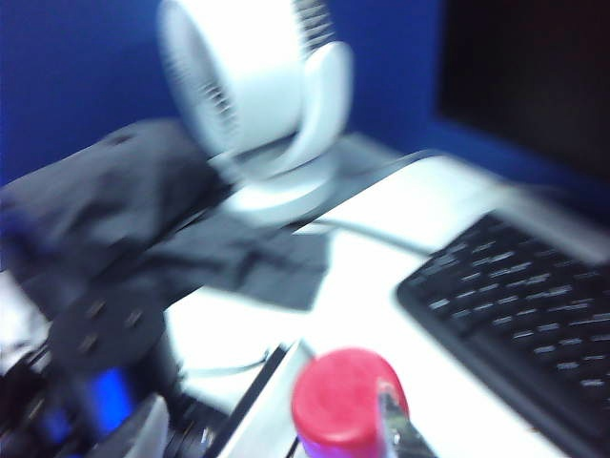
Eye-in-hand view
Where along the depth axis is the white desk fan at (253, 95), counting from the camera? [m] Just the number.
0.48

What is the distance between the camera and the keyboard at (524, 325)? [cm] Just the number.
36

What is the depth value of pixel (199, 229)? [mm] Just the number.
482

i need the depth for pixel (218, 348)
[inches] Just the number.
16

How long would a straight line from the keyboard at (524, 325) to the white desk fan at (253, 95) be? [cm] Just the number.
35

